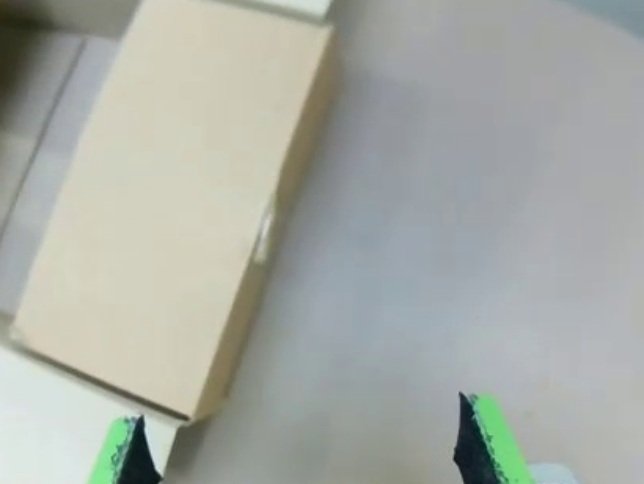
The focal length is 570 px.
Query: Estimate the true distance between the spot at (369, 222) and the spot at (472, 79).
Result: About 5.7 in.
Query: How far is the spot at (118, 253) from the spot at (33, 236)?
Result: About 6.2 in.
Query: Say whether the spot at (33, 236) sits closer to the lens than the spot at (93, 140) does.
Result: No.
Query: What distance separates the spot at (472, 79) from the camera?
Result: About 17.1 in.
